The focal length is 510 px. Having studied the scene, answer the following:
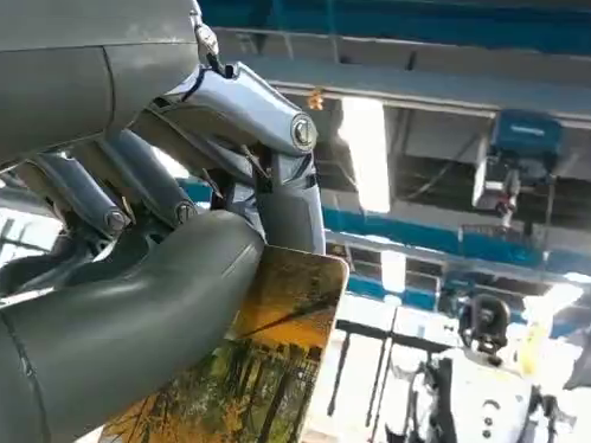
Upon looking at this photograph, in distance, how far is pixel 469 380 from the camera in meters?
1.619

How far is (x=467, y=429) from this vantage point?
156.4 centimetres

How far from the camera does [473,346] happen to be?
1714 mm

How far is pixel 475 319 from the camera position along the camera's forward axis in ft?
5.755

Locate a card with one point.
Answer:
(236, 416)
